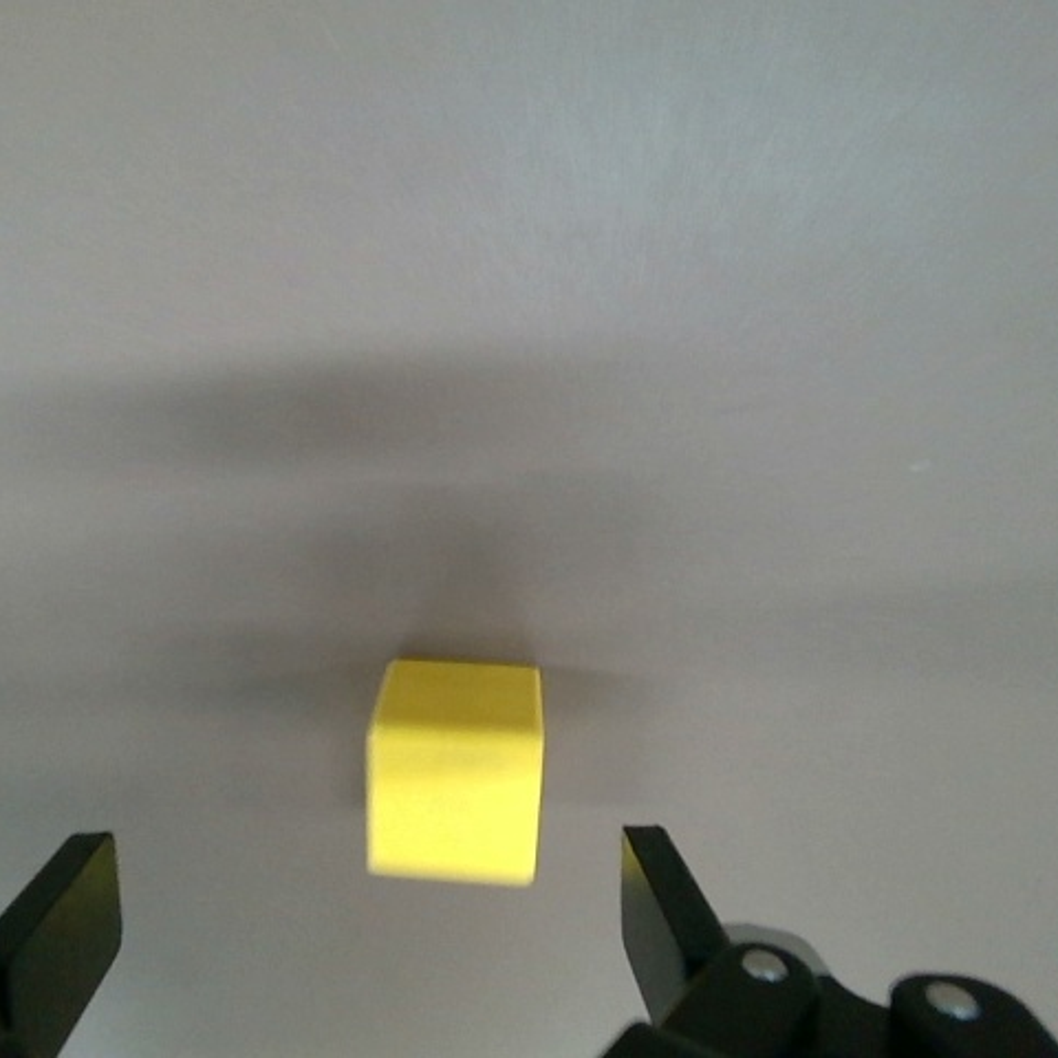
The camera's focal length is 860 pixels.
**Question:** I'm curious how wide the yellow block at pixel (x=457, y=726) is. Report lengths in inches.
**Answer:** about 1.9 inches

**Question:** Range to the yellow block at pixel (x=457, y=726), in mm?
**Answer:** about 241 millimetres

